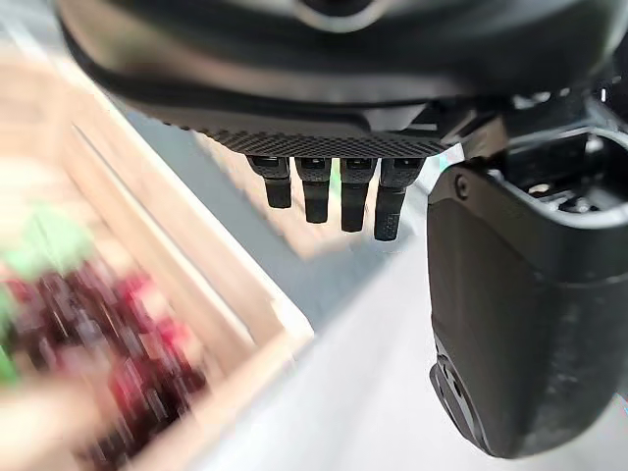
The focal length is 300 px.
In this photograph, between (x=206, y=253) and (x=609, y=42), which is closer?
(x=609, y=42)

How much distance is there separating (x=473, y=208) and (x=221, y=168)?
650 millimetres

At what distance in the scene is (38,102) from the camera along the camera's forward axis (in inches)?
13.96

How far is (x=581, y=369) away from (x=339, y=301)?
0.488 metres

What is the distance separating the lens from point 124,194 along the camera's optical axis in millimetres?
366

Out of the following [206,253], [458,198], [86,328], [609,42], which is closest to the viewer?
[609,42]

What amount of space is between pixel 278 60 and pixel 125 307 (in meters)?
0.296

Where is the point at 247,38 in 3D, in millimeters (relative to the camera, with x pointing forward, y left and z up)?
(48, 13, 33)

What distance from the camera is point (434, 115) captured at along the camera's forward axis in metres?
0.062

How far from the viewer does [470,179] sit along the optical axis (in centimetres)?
6.6

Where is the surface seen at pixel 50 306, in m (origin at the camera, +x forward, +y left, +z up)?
(0.232, 0.220, -0.048)

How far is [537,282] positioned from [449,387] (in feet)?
0.220

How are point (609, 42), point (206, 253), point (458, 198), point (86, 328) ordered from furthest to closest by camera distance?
point (206, 253), point (86, 328), point (458, 198), point (609, 42)

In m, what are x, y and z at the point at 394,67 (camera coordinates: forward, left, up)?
(0.051, -0.011, 0.030)

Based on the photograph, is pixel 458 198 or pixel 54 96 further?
pixel 54 96

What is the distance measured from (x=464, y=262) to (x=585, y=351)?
0.029 meters

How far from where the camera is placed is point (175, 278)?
35.2 centimetres

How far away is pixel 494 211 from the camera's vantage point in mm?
63

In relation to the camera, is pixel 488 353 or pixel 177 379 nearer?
pixel 488 353

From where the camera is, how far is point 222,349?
0.332 m

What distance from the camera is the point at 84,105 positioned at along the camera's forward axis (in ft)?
1.199

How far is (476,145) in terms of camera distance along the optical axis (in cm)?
6.6

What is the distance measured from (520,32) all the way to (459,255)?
4.8 cm
